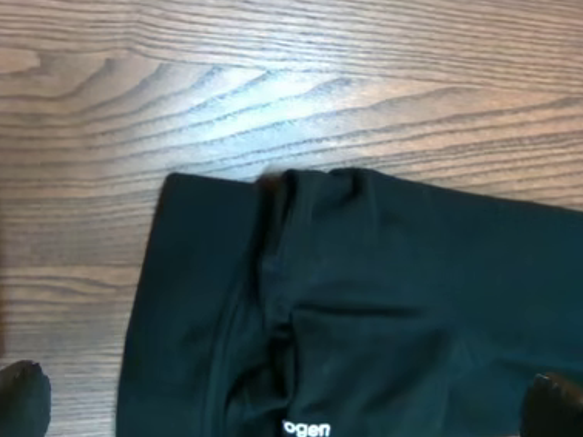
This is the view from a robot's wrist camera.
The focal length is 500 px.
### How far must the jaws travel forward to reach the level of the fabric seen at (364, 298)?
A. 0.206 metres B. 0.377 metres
A

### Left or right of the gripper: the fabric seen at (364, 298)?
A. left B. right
B

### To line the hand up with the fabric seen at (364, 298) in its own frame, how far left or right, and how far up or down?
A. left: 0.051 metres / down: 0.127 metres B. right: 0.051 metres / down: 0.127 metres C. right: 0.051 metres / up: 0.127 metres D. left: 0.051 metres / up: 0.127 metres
B

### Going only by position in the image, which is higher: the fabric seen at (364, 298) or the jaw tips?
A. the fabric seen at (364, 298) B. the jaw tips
A

